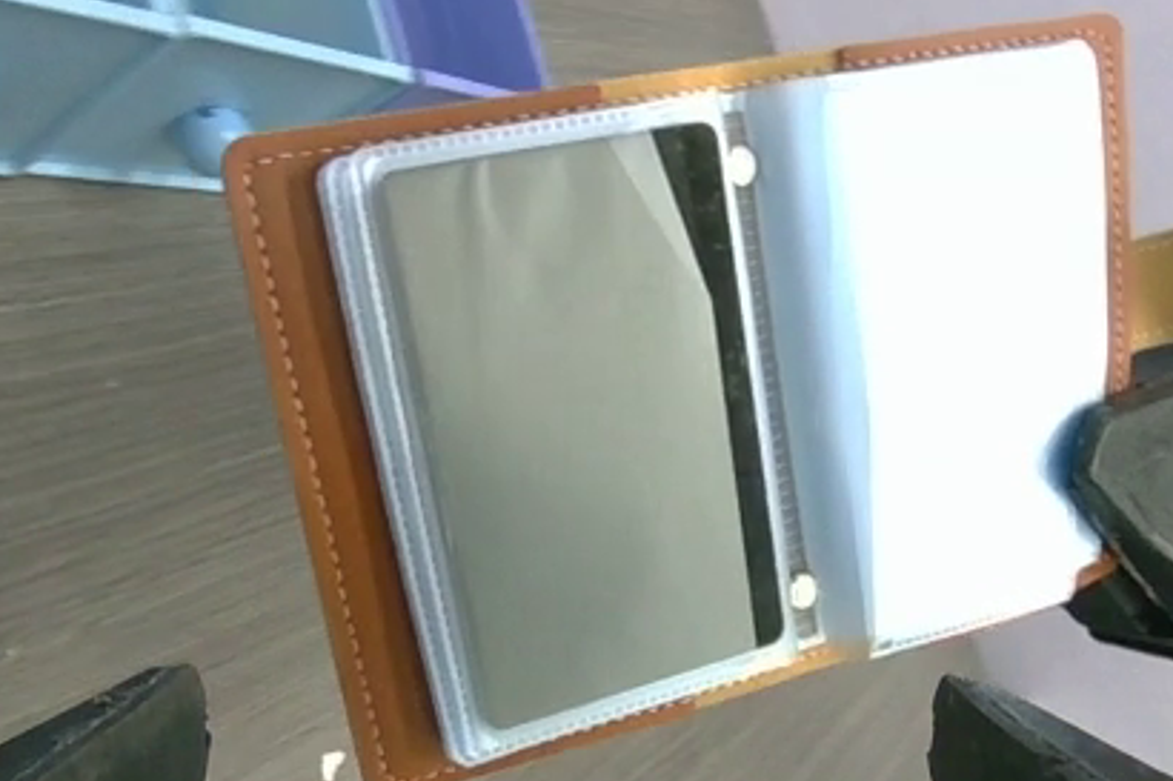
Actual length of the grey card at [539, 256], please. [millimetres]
Measured end to end, the grey card at [539, 256] is approximately 84mm.
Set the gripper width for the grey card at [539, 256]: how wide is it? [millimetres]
To fit around the grey card at [539, 256], the fingers should spread 49mm.
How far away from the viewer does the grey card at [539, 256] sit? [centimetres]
The estimated depth of the grey card at [539, 256] from the camera is 18.0cm.
